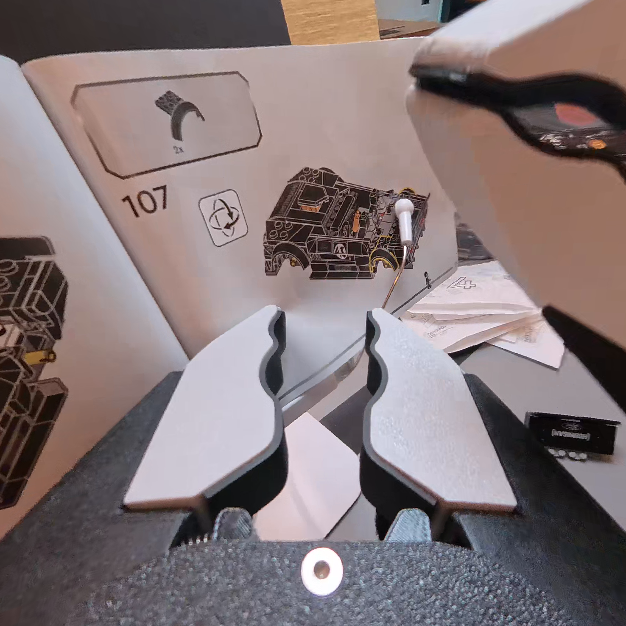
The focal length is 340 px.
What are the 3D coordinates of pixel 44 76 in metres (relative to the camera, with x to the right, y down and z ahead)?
(-0.062, -0.055, 0.088)

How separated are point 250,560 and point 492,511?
42 mm

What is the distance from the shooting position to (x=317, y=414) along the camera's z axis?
321 millimetres

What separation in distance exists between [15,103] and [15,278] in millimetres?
38

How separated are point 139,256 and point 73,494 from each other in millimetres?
67

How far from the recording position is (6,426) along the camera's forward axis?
85mm

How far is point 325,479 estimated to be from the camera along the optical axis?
0.272m

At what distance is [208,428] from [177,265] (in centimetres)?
5.9

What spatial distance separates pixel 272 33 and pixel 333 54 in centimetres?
2.6

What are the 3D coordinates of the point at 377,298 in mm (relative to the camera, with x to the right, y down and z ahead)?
(34, -6, 177)

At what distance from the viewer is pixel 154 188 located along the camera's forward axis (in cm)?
10.5

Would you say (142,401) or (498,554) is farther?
(142,401)

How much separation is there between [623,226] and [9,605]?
110mm

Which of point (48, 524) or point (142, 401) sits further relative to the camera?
point (142, 401)

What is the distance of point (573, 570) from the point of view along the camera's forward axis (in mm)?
48

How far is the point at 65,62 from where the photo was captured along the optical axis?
8.9cm

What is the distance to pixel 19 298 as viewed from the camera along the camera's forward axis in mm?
83

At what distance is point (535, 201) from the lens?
6.2 cm

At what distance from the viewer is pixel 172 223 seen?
0.110 meters

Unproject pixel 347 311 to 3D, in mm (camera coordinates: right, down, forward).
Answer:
(18, 0, 164)
